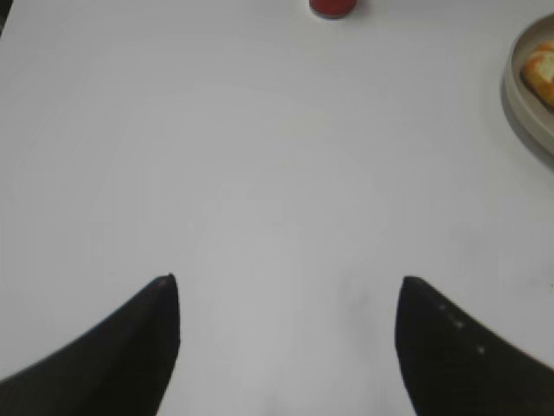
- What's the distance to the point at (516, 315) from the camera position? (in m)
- ~0.327 metres
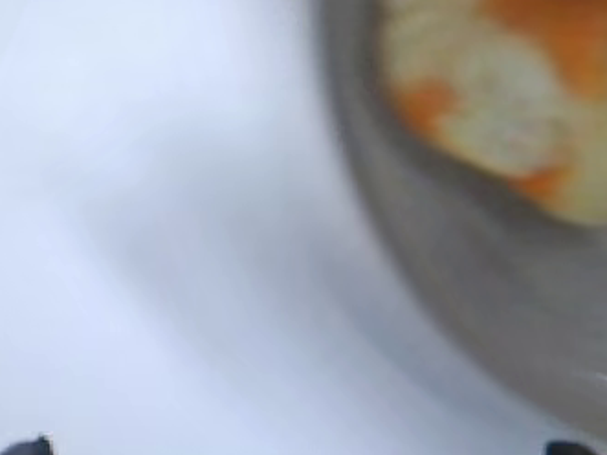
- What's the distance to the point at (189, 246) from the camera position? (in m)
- ~0.237 metres
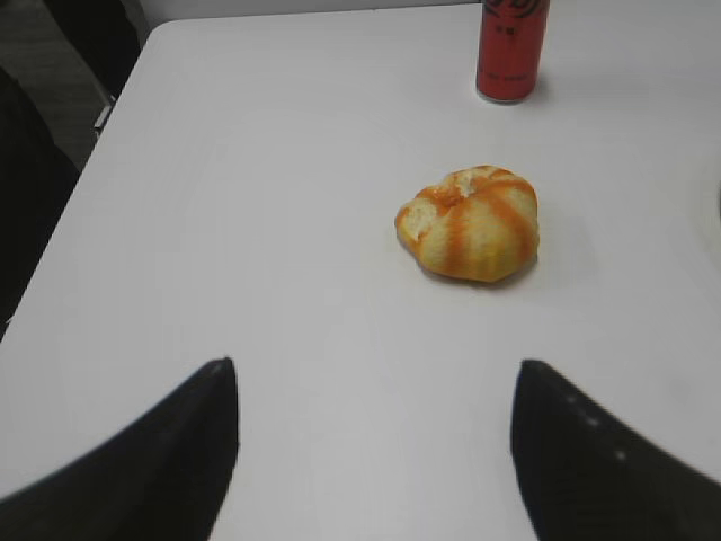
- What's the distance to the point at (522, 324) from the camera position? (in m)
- ~0.387 metres
